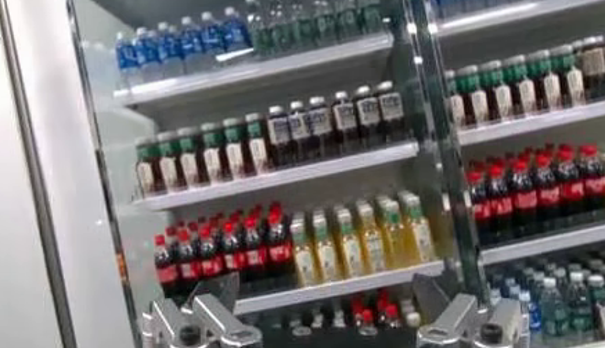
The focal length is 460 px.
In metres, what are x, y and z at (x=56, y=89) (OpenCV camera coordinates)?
(-1.099, -0.376, 2.012)

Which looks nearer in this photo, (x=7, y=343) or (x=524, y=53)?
(x=524, y=53)

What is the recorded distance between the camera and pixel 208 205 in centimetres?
168.7

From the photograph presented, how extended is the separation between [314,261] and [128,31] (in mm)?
995

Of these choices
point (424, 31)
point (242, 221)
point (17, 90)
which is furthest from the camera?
point (17, 90)

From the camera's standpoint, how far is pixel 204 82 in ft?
4.60

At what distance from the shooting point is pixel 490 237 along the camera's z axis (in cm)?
138.5

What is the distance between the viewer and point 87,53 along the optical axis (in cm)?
130.9

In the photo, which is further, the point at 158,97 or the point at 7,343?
the point at 7,343

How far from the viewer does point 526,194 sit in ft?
4.51

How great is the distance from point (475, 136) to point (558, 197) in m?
0.31

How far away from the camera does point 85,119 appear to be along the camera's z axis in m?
2.02

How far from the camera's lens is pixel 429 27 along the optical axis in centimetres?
123.2

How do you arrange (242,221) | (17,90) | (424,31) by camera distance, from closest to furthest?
1. (424,31)
2. (242,221)
3. (17,90)

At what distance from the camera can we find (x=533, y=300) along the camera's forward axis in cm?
138.7

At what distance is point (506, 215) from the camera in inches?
54.36

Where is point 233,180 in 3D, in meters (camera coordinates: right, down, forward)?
(-0.214, 0.021, 1.407)

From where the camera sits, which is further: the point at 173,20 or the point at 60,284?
the point at 60,284

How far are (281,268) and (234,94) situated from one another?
627 millimetres

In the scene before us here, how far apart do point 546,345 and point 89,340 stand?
1852mm

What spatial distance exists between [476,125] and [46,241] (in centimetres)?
183.2

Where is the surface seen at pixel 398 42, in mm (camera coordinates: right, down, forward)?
(278, -384, 1336)

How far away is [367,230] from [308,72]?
0.57 meters
